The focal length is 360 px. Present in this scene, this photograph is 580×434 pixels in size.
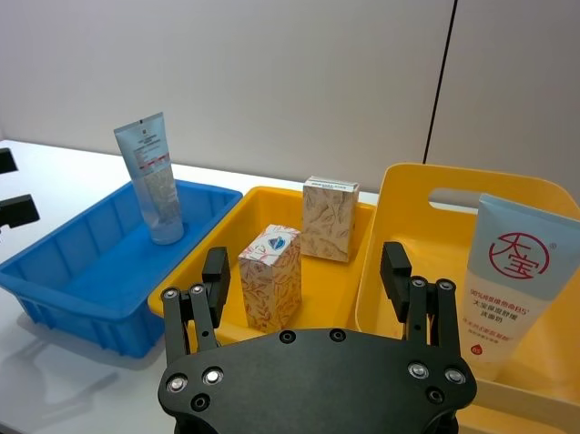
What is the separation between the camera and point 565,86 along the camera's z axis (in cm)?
47.3

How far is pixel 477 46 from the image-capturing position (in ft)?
1.57

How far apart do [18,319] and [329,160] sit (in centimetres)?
49.6

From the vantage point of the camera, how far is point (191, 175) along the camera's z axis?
2.308ft

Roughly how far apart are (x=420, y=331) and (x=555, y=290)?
0.19 metres

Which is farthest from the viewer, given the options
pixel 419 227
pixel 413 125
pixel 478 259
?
pixel 413 125

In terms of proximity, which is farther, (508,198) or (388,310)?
(508,198)

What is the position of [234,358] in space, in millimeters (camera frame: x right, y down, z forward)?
(-18, 45, 113)

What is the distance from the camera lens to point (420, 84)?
0.53 m

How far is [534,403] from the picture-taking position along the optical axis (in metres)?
0.21

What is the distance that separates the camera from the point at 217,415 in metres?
0.10

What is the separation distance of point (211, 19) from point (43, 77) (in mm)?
429

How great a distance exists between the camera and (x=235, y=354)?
11.4 centimetres

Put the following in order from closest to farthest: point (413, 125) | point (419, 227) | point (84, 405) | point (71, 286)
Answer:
point (84, 405) → point (71, 286) → point (419, 227) → point (413, 125)

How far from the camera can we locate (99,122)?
75.9 centimetres

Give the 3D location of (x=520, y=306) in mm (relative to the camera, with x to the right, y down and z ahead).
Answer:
(179, 69, 275)

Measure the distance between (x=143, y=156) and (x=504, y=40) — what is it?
49.0cm

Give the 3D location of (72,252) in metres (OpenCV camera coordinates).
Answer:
(-0.271, 0.044, 0.443)

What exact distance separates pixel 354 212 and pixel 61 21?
2.149 ft

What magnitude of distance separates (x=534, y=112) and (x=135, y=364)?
23.48 inches

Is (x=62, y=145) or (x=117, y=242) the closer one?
(x=117, y=242)

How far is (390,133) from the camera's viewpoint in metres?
0.58

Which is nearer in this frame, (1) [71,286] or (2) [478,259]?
(2) [478,259]
